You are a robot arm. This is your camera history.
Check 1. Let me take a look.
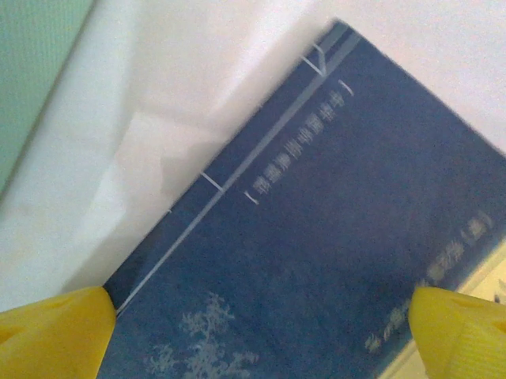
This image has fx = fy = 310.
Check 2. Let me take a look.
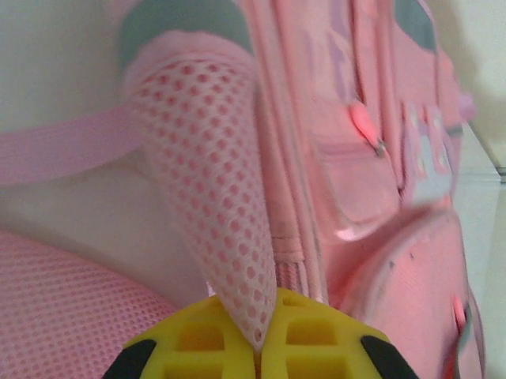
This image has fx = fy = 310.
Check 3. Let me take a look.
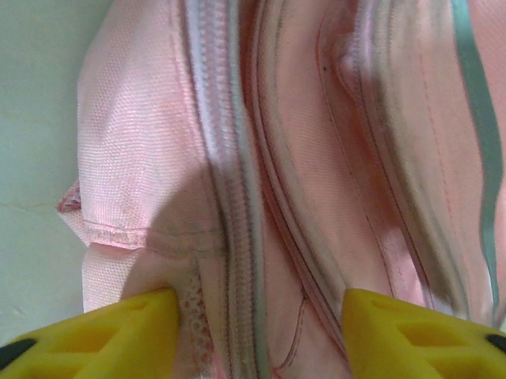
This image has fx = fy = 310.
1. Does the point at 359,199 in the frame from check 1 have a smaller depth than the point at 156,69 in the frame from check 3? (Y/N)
N
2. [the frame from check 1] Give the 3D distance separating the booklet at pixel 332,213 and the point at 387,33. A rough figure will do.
Approx. 7cm
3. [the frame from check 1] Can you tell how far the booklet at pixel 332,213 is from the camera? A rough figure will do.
Approx. 10cm
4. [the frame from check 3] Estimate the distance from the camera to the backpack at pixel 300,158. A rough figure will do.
Approx. 12cm
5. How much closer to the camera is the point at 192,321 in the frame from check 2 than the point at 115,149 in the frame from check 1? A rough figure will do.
3cm
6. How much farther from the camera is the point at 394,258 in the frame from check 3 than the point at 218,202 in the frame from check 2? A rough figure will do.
8cm
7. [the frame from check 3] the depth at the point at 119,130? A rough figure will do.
Approx. 8cm
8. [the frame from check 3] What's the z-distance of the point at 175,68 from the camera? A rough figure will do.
Approx. 7cm
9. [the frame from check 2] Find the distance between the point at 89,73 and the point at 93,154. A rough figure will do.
Approx. 4cm
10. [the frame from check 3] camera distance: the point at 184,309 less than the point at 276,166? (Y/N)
Y
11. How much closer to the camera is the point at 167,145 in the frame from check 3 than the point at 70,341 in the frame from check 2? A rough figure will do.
6cm
